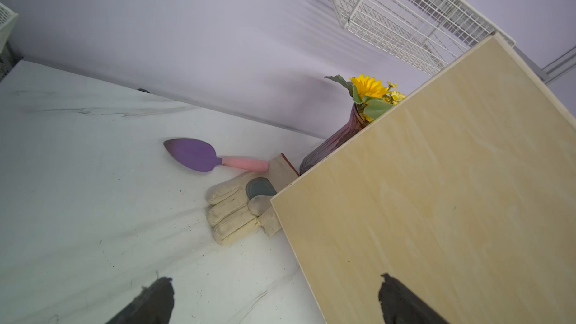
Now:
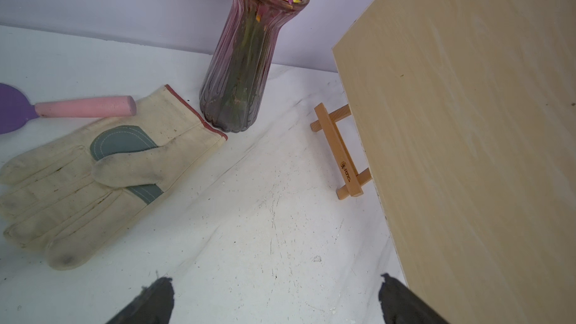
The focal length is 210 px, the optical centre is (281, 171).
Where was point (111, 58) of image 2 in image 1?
[253, 131]
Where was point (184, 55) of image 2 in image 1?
[291, 133]
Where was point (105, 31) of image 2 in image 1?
[249, 114]
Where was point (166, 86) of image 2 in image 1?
[281, 154]
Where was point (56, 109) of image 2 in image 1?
[232, 162]
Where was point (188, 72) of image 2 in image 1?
[292, 145]
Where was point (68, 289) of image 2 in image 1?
[232, 273]
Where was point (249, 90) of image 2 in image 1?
hidden
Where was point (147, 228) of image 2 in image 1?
[269, 247]
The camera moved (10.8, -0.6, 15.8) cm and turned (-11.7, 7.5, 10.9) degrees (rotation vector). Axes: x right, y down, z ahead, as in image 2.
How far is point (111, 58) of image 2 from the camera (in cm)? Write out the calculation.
Match in image 1: (253, 131)
Lens distortion: small, but non-square pixels can throw off triangulation
Depth by eye: about 33.9 cm
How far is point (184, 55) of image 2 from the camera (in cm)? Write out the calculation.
Match in image 1: (291, 133)
Lens distortion: small, but non-square pixels can throw off triangulation
Depth by eye: about 40.7 cm
